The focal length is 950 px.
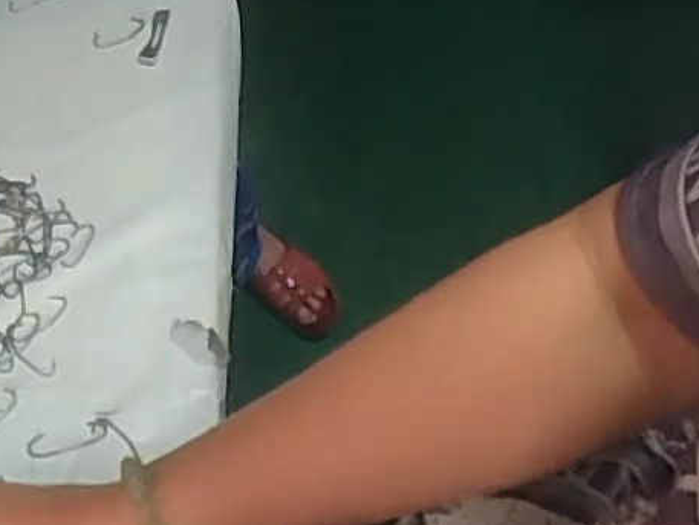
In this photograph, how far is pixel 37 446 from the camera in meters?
0.459

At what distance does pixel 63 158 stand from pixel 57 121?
3.8 cm

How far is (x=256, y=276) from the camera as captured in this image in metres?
1.447

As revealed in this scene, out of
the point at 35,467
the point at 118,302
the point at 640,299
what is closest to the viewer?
the point at 640,299

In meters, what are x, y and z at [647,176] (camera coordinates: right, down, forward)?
(0.105, -0.032, 0.371)

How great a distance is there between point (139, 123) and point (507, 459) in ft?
1.080

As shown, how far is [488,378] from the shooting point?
377 millimetres

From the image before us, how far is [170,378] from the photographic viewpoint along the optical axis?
1.604ft

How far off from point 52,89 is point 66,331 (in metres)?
0.197

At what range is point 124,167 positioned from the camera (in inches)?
22.37

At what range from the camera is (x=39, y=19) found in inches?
25.38

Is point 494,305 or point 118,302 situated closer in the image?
point 494,305

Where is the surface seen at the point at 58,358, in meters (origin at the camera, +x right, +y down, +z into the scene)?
(-0.152, 0.051, 0.487)

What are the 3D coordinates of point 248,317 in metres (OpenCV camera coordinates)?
(-0.152, 0.081, 1.417)

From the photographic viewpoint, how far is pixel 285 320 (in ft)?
4.821

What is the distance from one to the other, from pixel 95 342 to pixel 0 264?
7.9cm

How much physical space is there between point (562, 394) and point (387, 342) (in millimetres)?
65

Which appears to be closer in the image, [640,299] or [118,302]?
[640,299]

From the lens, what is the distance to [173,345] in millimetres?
497

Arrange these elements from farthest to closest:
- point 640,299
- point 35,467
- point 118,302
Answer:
point 118,302, point 35,467, point 640,299

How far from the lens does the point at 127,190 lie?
558 millimetres

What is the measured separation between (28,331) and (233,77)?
0.230m
